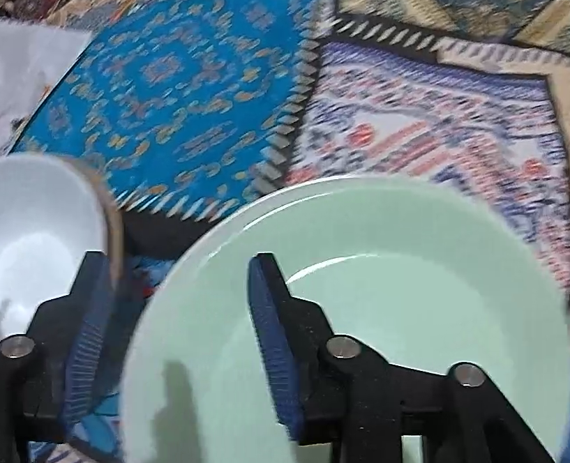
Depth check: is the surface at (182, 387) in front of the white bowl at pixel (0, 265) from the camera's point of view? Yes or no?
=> Yes
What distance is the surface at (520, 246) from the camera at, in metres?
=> Roughly 0.177 metres
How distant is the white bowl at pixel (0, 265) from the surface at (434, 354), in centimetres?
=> Roughly 24.6 centimetres
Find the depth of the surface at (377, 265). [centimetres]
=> Roughly 19.7 centimetres
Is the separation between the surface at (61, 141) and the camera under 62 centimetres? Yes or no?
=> Yes
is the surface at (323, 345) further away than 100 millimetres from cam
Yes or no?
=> No
